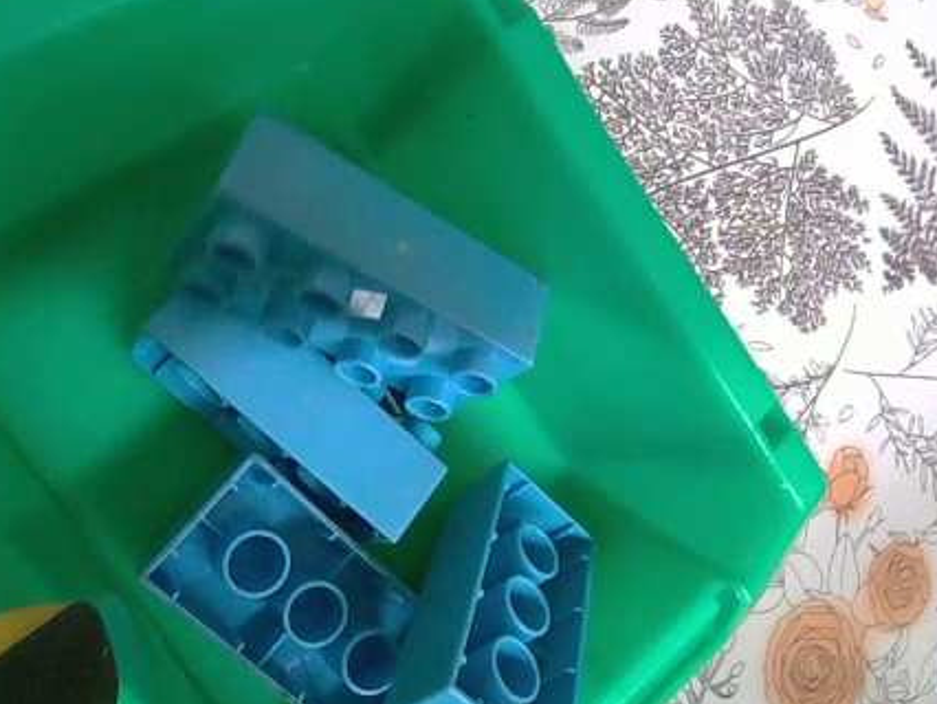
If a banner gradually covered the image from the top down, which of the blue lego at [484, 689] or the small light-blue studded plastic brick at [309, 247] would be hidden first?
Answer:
The small light-blue studded plastic brick
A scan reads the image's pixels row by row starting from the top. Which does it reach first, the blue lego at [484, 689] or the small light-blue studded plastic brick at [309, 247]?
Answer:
The small light-blue studded plastic brick
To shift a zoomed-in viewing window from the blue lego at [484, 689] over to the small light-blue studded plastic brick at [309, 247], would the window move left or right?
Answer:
Left
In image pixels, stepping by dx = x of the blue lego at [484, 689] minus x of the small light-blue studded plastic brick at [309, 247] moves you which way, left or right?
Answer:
Right
